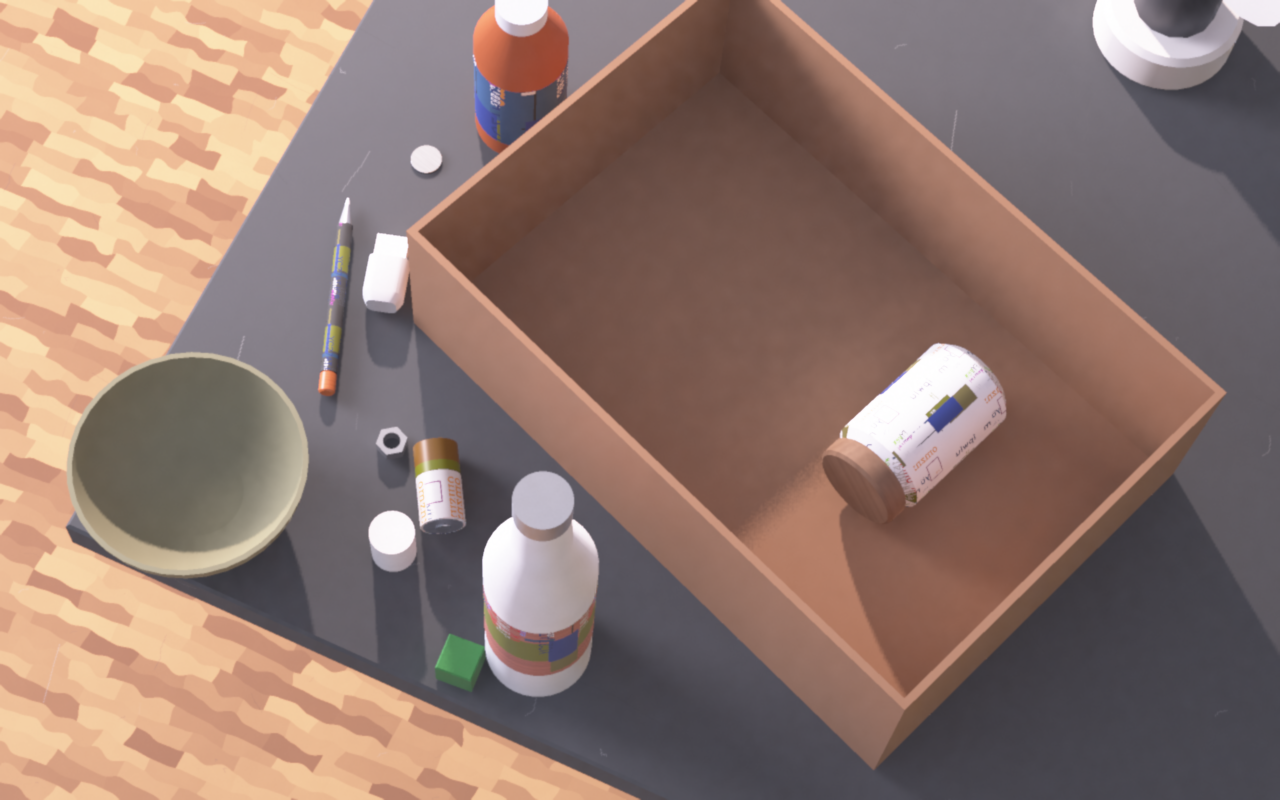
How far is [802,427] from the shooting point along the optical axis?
147.5cm

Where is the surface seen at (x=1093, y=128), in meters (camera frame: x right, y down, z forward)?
(0.285, -0.171, 1.568)

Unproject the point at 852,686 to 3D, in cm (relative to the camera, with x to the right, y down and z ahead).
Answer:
(11.3, 15.2, 132.6)

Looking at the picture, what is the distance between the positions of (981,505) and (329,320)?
1.312 ft

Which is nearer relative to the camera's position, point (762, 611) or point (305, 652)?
point (762, 611)

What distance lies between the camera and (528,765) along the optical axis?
2294 millimetres

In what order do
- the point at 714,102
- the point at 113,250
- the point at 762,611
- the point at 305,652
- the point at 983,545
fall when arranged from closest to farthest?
the point at 762,611 → the point at 983,545 → the point at 714,102 → the point at 305,652 → the point at 113,250

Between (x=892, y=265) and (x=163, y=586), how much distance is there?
1.054 meters

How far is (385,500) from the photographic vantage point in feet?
4.748

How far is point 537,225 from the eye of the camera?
4.983 ft

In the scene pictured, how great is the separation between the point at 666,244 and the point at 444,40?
0.652 feet

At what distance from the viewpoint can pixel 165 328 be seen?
96.48 inches

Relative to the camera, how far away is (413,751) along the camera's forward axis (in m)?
2.295

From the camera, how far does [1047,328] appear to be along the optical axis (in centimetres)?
146.5

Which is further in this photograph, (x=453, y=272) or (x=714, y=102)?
(x=714, y=102)

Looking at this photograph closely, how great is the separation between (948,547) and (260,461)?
40.2 cm

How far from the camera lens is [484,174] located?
4.590 feet
